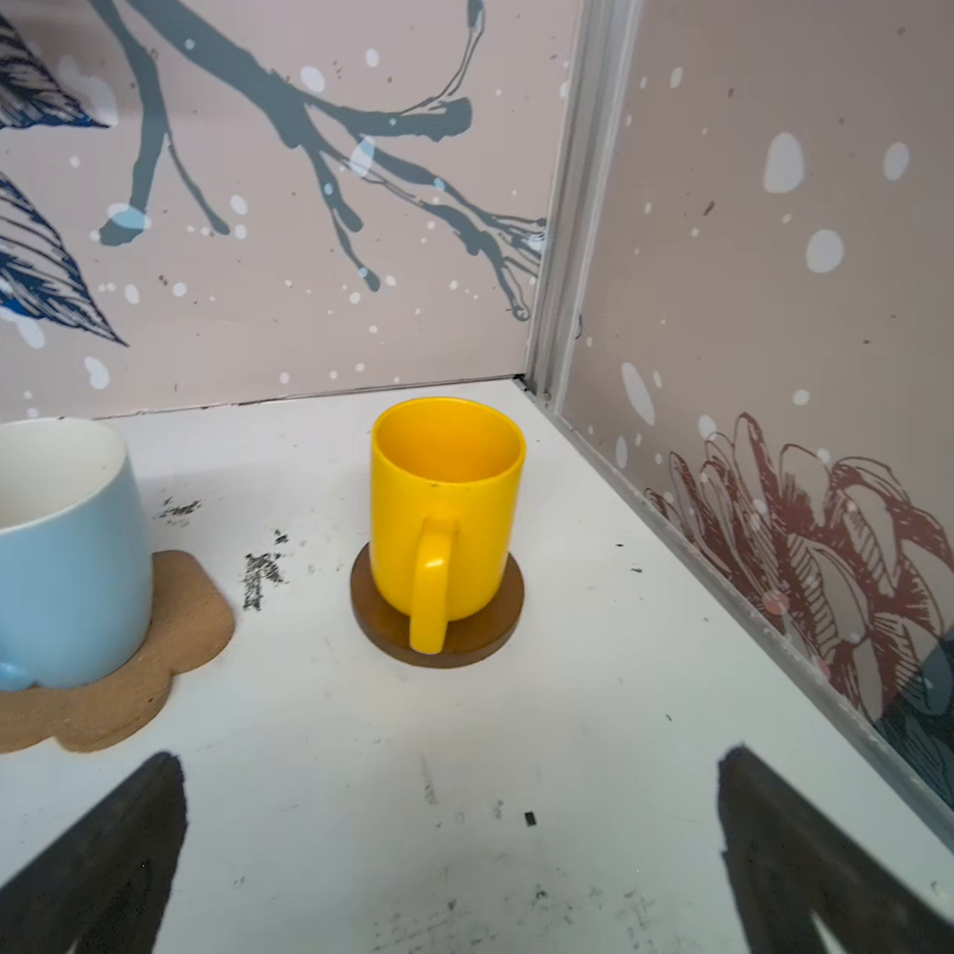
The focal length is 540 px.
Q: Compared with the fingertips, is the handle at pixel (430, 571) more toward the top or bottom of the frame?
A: top
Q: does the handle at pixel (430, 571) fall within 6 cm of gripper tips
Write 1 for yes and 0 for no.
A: 0
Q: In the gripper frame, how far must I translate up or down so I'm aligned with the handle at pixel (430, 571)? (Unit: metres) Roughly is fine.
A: 0.05 down
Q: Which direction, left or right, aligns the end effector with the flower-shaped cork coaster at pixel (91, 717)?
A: left
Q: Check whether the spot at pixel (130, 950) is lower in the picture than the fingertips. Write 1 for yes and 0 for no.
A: 1
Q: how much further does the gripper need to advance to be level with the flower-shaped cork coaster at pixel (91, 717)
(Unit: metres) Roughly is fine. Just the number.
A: 0.12
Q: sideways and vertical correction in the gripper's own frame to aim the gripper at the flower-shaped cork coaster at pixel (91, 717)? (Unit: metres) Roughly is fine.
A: 0.17 left, then 0.12 down
